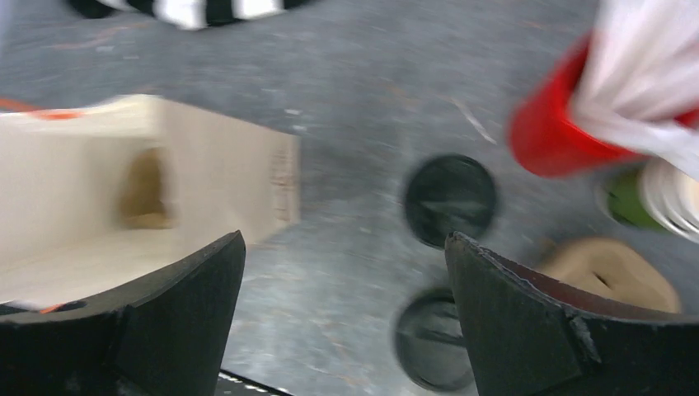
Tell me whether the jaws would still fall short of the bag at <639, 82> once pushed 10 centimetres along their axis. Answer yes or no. yes
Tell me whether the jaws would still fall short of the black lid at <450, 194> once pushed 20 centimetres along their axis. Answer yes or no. no
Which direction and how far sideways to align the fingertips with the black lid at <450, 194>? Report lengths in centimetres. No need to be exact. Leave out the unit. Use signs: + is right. +9
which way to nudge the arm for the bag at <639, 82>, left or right right
